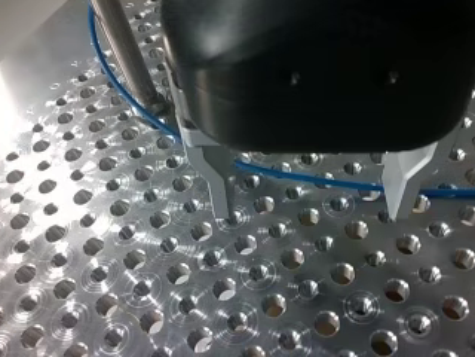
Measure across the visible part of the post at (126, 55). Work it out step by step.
Physical span: about 1.1 cm
Opposite edges: (116, 60), (138, 50)
Span in the image = sqrt((138 - 116)^2 + (60 - 50)^2) = 24 px
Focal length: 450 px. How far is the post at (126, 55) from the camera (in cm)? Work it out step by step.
Distance from the camera = focal length * physical span / span in the image = 450 * 1.1 / 24 = 20.6 cm
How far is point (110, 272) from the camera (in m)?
0.180
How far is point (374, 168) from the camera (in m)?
0.197
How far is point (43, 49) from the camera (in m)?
0.275
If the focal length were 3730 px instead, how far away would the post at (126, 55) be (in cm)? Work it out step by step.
Distance from the camera = focal length * physical span / span in the image = 3730 * 1.1 / 24 = 171.0 cm
